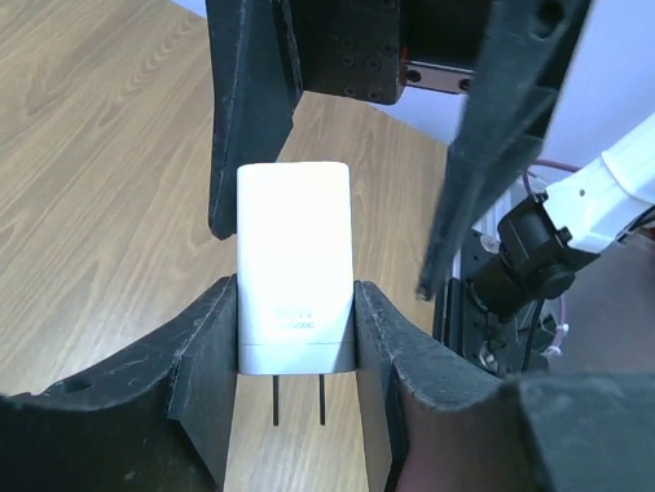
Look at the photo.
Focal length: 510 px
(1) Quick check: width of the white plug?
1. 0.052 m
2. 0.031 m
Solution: 2. 0.031 m
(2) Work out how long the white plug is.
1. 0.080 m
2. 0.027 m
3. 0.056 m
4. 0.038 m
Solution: 3. 0.056 m
